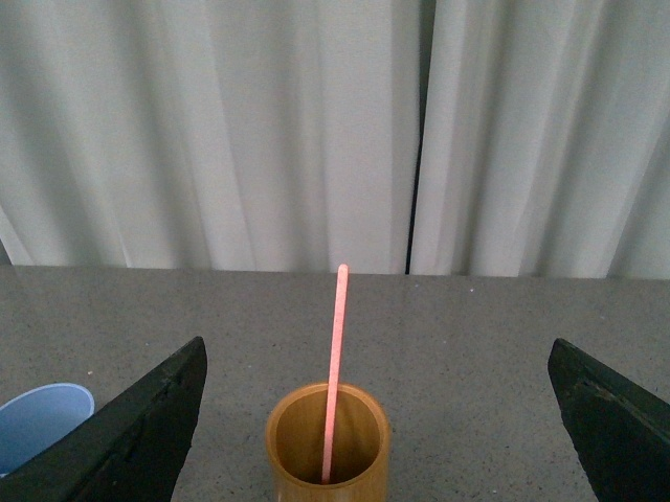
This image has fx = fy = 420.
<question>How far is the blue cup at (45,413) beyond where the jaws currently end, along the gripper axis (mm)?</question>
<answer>144</answer>
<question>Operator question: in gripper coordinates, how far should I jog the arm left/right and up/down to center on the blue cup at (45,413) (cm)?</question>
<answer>23.8 left, 20.2 down</answer>
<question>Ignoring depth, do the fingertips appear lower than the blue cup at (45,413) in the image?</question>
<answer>no</answer>
